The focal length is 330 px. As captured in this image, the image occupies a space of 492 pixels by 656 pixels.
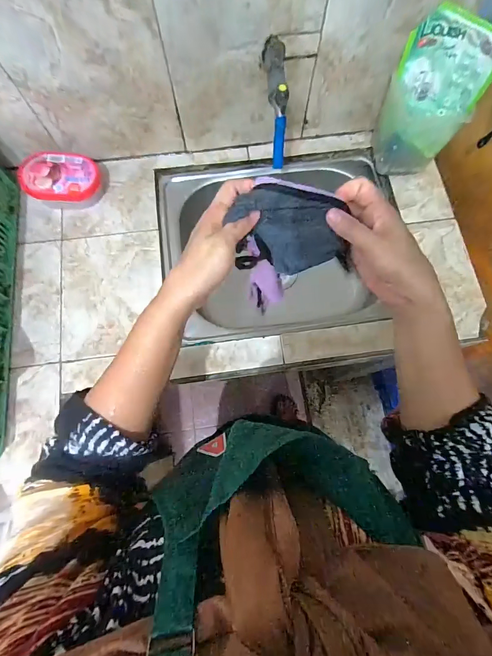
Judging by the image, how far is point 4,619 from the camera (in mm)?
191

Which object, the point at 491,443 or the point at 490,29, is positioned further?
the point at 490,29

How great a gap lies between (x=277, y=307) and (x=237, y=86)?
392 mm

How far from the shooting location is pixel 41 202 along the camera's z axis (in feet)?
2.158

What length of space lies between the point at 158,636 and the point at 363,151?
840 mm

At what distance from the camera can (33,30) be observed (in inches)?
18.23

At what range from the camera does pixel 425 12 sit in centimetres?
50.4

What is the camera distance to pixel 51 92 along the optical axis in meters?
0.551

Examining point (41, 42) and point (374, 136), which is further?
point (374, 136)

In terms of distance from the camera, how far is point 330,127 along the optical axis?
27.58 inches

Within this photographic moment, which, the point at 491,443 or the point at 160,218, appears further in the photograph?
the point at 160,218

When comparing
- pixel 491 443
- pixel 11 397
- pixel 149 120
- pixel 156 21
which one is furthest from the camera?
pixel 149 120

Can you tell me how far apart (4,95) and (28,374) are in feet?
1.562

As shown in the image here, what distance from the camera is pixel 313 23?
508 millimetres

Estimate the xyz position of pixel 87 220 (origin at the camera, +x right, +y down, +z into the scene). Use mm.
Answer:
(-323, -220, 666)

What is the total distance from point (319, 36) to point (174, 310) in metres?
0.533

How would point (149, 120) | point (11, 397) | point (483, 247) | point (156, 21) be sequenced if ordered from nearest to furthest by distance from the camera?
point (156, 21) < point (11, 397) < point (149, 120) < point (483, 247)

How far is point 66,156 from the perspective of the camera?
25.48 inches

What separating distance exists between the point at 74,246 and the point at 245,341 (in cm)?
39.1

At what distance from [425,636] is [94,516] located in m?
0.239

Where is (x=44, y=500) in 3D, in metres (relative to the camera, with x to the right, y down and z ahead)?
(-0.169, 0.144, 0.274)

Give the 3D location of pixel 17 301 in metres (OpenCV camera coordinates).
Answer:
(-0.433, -0.051, 0.618)

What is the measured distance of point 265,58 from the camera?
1.765 feet
